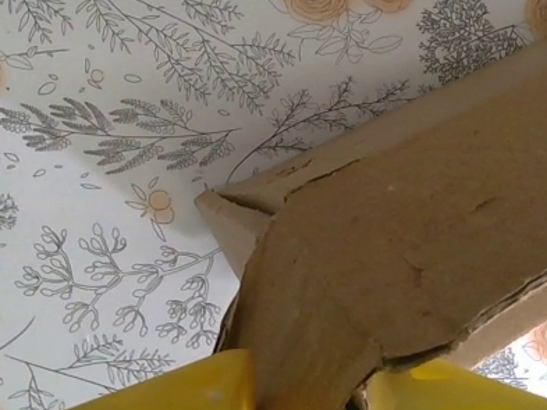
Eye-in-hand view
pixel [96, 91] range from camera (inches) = 10.5
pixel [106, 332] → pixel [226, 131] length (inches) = 4.6
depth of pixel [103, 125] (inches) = 10.5
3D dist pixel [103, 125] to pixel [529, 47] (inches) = 9.2
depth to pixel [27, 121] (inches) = 10.3
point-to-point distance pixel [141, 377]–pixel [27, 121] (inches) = 5.4
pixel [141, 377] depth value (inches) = 11.1
